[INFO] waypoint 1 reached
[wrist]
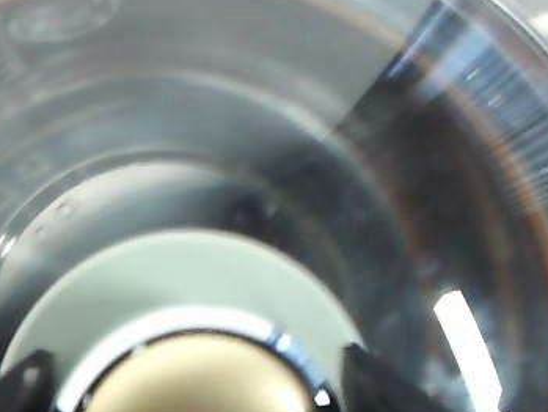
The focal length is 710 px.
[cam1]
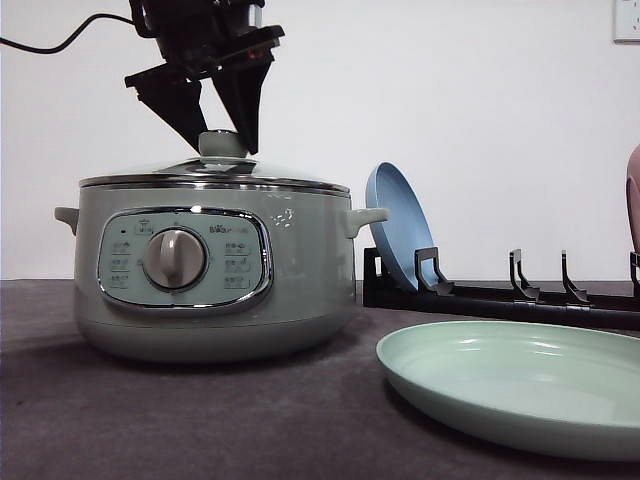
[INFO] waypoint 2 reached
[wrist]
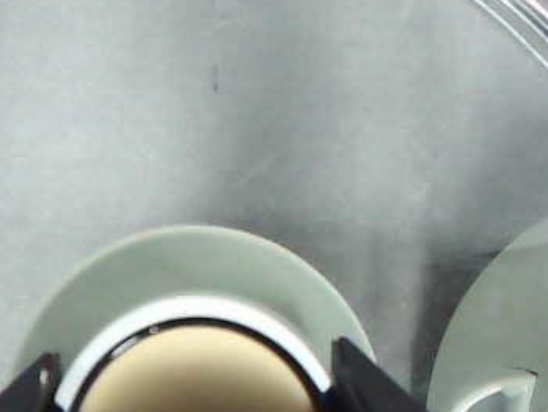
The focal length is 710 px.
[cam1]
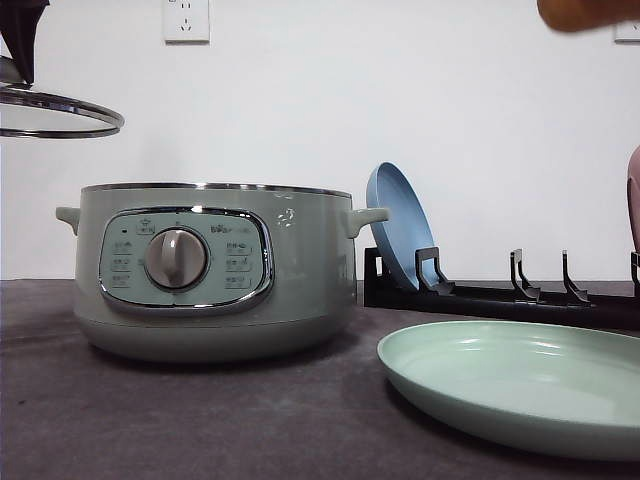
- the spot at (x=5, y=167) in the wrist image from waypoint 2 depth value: 374 mm
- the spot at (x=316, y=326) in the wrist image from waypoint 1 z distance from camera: 129 mm
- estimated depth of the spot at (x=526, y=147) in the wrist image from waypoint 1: 194 mm
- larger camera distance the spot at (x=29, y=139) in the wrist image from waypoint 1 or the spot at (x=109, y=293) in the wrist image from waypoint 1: The spot at (x=29, y=139) in the wrist image from waypoint 1
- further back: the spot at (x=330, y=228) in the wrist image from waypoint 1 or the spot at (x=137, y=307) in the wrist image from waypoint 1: The spot at (x=330, y=228) in the wrist image from waypoint 1
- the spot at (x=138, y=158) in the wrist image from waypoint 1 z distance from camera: 233 mm
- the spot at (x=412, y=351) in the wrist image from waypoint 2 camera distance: 443 mm
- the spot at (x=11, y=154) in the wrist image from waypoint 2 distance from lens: 376 mm
